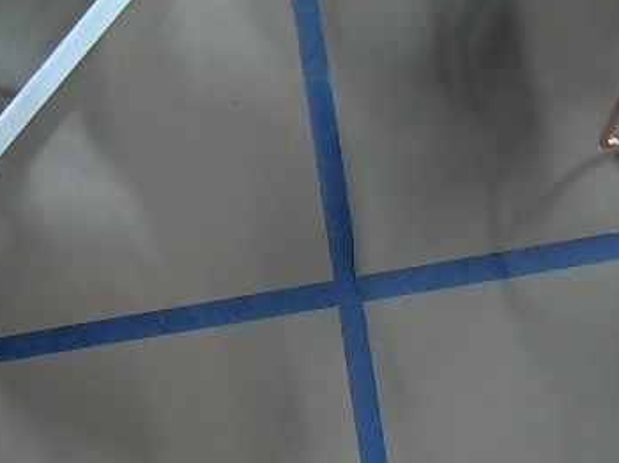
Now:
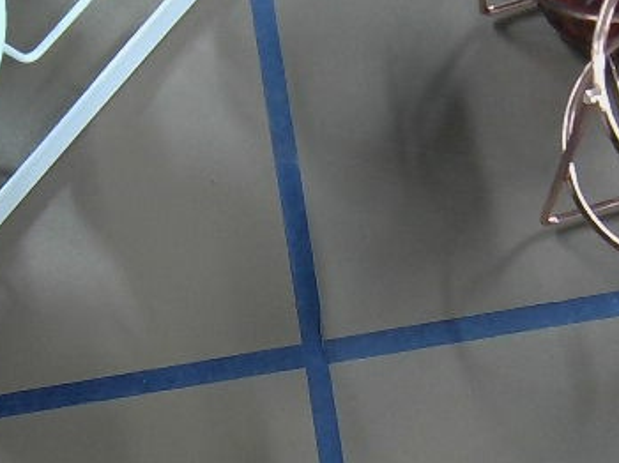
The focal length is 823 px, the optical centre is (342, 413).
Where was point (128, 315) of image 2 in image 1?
[144, 249]
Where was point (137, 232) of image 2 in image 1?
[153, 158]
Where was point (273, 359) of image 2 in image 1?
[302, 297]
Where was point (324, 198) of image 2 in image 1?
[359, 120]
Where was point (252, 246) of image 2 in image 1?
[279, 173]
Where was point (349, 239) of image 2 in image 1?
[386, 165]
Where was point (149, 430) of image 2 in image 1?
[168, 374]
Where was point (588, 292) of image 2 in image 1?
out of view
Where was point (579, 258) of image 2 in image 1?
out of view
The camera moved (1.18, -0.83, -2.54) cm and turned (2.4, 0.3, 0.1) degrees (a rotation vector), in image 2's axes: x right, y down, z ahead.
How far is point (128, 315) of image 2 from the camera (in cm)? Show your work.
Match in image 1: (144, 249)
Lens distortion: small
Corrected for the turn = (144, 249) rotated by (-2.4, -0.3, -0.1) degrees = (141, 285)
Disparity in y = 285 - 315 = -30 px
Pixels from centre = 285 - 413 = -128 px
Depth = (focal length * move down - pixels from centre * move ahead) / disparity = (823 * (-0.83) - (-128) * (-2.54)) / (-30) = (-683.09 - 325.12) / (-30) = -1008.21 / (-30) = 33.6 cm
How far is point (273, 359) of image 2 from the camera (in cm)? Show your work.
Match in image 1: (302, 297)
Lens distortion: small
Corrected for the turn = (302, 297) rotated by (-2.4, -0.3, -0.1) degrees = (298, 332)
Disparity in y = 332 - 359 = -27 px
Pixels from centre = 332 - 413 = -81 px
Depth = (focal length * move down - pixels from centre * move ahead) / disparity = (823 * (-0.83) - (-81) * (-2.54)) / (-27) = (-683.09 - 205.74) / (-27) = -888.83 / (-27) = 32.9 cm
